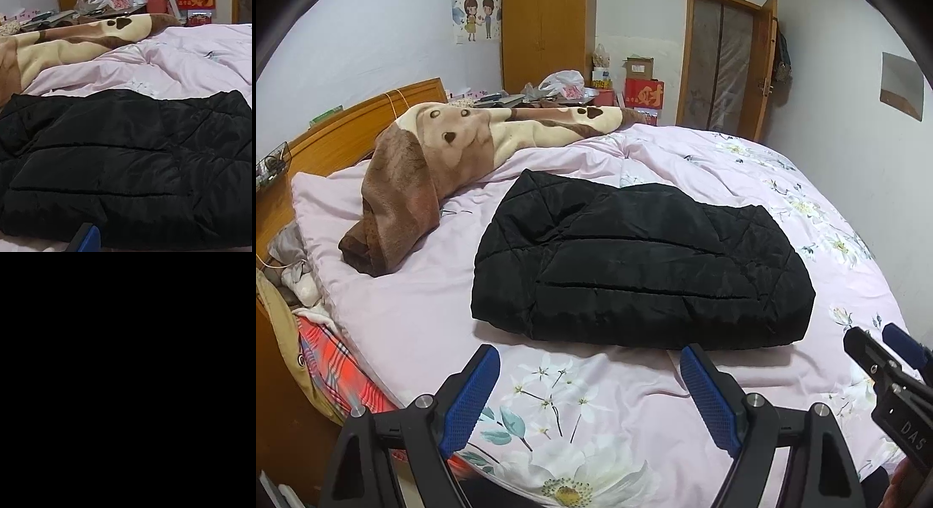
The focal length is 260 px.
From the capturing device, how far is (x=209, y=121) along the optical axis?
1.204 ft

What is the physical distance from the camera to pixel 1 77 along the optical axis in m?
0.801

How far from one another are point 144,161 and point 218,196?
0.357 feet

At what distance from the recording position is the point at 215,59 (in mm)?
848

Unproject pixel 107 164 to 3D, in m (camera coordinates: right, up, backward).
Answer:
(-0.025, -0.051, -0.347)

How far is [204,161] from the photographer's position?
0.314 meters

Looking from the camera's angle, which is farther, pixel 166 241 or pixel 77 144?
pixel 77 144

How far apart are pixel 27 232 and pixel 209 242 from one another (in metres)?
0.268

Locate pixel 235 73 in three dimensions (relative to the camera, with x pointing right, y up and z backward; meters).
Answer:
(0.324, 0.167, -0.737)

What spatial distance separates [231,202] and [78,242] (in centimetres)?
21.5

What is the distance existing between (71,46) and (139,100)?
0.680 m

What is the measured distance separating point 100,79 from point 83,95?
9.0 cm

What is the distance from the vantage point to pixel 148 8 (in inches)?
97.36

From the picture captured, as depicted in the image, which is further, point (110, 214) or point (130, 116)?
point (130, 116)

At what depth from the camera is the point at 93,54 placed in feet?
3.357

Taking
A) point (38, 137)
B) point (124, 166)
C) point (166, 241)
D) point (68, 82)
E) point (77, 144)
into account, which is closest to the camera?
point (166, 241)

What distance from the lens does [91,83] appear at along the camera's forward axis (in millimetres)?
839

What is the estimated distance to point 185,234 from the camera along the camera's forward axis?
272 mm

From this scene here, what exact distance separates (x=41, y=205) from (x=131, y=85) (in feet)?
1.541

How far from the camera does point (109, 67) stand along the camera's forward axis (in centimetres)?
84.9

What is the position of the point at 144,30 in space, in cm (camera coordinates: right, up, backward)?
(7.1, 44.8, -116.7)

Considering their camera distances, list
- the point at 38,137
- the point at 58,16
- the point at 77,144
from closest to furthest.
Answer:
the point at 77,144 < the point at 38,137 < the point at 58,16

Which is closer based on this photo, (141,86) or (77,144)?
(77,144)
